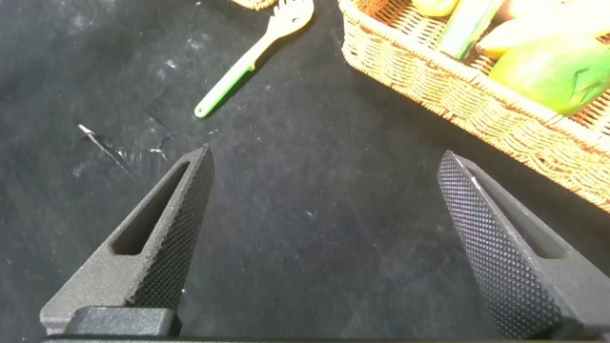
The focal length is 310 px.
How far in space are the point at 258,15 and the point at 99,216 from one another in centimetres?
27.8

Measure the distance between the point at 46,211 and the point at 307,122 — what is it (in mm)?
290

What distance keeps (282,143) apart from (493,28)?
22.3 cm

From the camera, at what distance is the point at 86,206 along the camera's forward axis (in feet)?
1.039

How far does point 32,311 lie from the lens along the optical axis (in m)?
0.292

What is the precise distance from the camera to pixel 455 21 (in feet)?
0.873

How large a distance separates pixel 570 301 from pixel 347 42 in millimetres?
279

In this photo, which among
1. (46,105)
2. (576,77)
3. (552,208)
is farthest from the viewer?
(46,105)

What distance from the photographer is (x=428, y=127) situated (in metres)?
0.279

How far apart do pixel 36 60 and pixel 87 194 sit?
0.219 m

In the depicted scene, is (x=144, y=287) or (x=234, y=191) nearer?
(x=144, y=287)

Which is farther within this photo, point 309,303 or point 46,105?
point 46,105

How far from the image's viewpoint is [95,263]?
0.075 metres

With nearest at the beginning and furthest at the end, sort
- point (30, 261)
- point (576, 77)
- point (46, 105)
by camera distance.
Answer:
point (576, 77)
point (30, 261)
point (46, 105)

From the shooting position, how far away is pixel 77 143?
1.126ft

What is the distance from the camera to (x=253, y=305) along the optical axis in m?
0.260

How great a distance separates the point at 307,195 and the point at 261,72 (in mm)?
146

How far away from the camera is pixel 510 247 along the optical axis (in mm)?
82

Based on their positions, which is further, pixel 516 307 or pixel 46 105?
pixel 46 105

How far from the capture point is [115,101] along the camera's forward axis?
0.354 meters

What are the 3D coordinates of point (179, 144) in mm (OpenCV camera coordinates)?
(-129, -32, 321)

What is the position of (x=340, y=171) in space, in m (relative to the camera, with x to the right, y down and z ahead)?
(0.034, -0.004, 0.281)

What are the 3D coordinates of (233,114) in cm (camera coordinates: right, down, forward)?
(-7.2, -6.2, 32.0)
